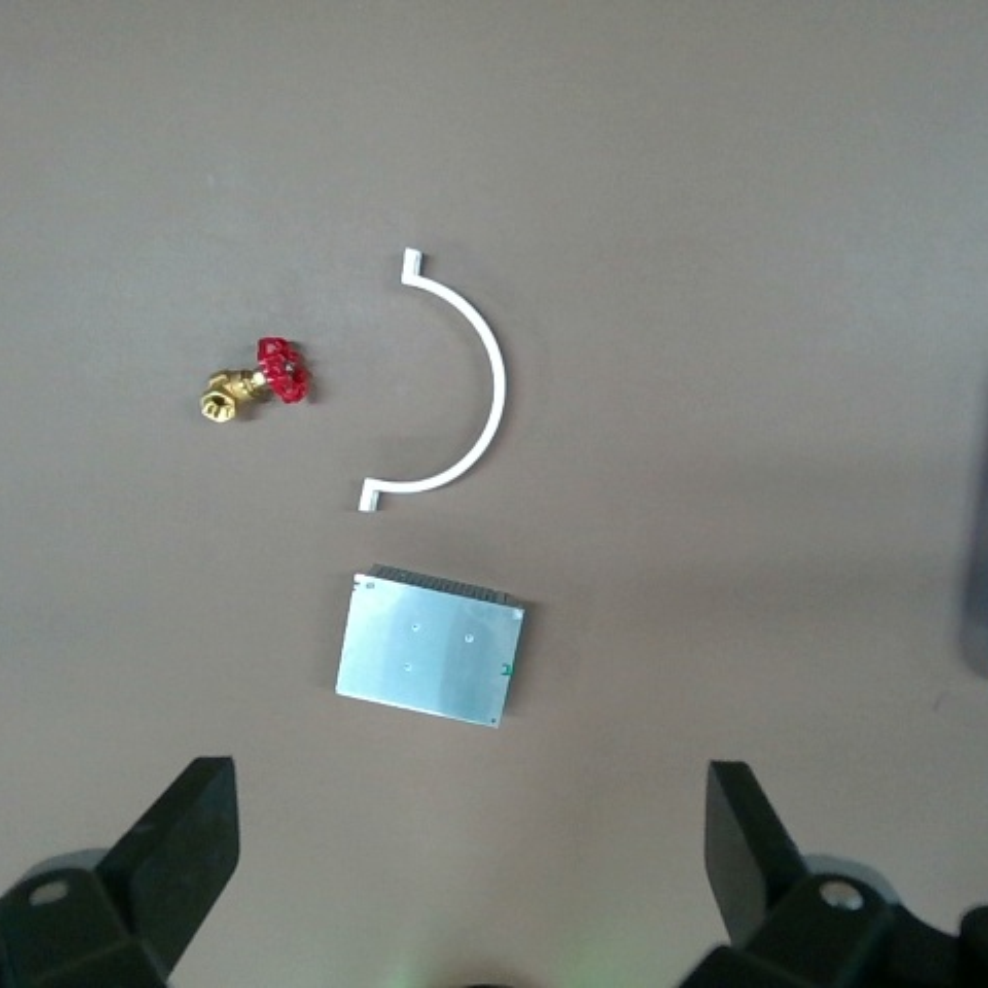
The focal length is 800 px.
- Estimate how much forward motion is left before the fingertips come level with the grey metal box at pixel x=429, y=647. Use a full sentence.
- For the fingertips to be even with the grey metal box at pixel x=429, y=647, the arm must advance 43.7 cm.
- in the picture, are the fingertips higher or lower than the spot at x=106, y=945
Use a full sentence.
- The fingertips are higher in the picture.
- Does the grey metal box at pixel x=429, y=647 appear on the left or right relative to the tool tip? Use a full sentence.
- Relative to the gripper, the grey metal box at pixel x=429, y=647 is on the left.
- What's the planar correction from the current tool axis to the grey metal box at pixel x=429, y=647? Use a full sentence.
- The sideways and vertical offset from the gripper's axis to the grey metal box at pixel x=429, y=647 is 6.0 cm left and 8.6 cm down.
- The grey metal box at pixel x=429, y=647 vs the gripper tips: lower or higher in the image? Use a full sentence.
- The grey metal box at pixel x=429, y=647 is higher in the image.
